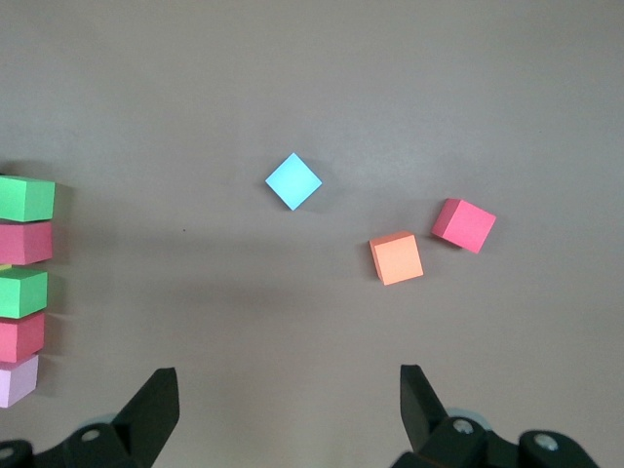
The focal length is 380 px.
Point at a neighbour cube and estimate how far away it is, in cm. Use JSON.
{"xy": [395, 251], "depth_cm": 55.6}
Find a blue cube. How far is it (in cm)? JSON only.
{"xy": [291, 180], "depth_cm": 54.7}
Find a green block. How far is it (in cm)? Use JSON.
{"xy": [26, 199], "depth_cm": 54.7}
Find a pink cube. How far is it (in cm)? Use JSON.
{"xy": [464, 224], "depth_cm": 55.5}
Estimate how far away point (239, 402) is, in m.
0.646
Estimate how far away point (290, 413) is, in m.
0.649
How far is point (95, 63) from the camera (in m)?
0.580
